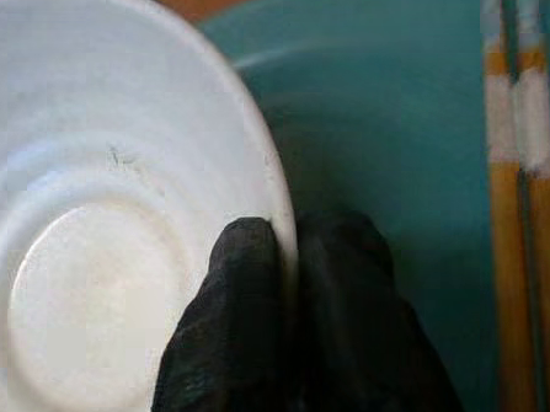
How far off is pixel x=172, y=273 from whoever took this picture? Use mm.
Answer:
Around 132 millimeters
Tell me the distance between the camera and pixel x=1, y=226. Use mm.
Answer:
Around 156 millimeters
Camera-to-pixel x=73, y=294 range? Use mm.
Answer:
Around 143 millimeters
